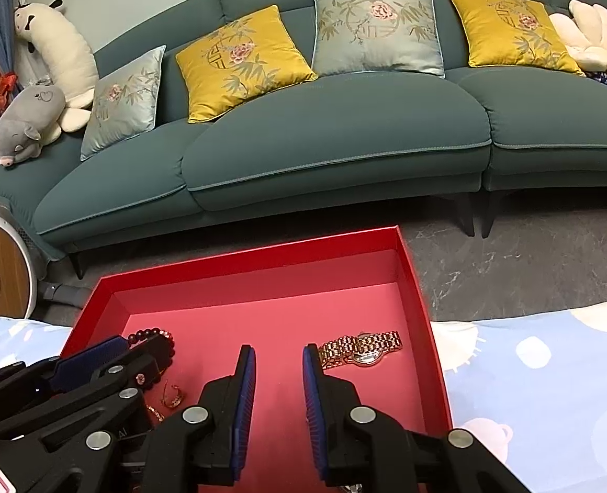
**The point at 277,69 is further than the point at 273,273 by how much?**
Something like 65.2 cm.

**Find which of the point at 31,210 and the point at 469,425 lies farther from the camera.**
The point at 31,210 is deeper.

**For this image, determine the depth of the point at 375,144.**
Roughly 60.5 cm.

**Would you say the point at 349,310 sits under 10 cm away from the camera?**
no

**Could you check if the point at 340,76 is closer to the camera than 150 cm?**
yes

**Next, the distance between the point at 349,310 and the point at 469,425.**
Around 11.1 cm.

